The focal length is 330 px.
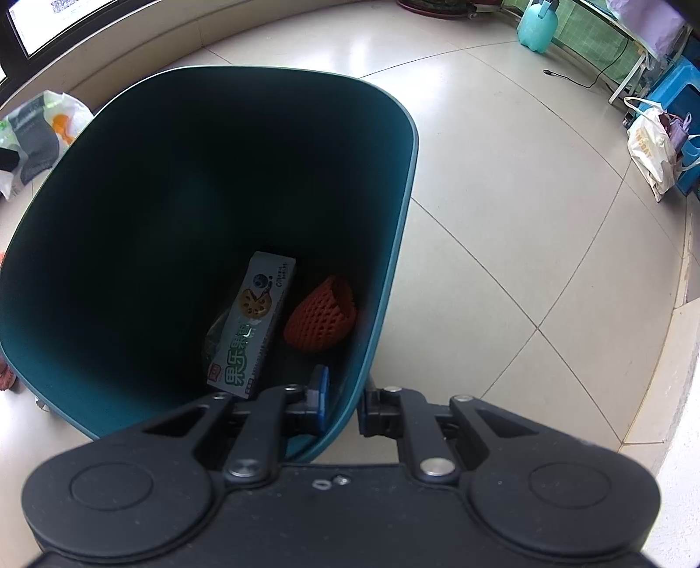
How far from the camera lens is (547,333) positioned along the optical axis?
1.428 feet

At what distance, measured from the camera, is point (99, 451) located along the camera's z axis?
0.051 metres

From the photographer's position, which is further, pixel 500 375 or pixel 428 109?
pixel 428 109

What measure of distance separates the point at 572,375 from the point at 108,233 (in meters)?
0.589

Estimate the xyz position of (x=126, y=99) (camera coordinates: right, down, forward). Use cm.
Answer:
(-14.6, -12.9, 14.1)

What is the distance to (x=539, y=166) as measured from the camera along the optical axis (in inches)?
22.51

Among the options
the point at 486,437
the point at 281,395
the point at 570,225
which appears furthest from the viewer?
the point at 570,225

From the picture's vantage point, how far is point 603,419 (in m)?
0.394

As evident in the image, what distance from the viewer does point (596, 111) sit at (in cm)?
75.3

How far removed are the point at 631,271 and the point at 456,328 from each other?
0.470 metres

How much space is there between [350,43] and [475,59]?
380 mm

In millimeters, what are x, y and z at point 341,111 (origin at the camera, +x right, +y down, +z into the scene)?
(-7, -110, 166)

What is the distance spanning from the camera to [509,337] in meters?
0.427

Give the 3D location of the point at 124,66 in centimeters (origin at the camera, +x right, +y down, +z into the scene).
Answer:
(-63.3, -64.6, 54.8)

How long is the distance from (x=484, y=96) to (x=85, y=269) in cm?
85.3

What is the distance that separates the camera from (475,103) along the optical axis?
2.059 ft

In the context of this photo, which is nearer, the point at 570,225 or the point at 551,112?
the point at 570,225

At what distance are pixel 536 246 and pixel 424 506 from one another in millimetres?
548

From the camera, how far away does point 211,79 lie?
155 mm

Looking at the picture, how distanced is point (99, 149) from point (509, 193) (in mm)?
596

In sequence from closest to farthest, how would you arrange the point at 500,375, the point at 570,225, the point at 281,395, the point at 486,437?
the point at 486,437 → the point at 281,395 → the point at 500,375 → the point at 570,225

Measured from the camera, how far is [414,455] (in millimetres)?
65
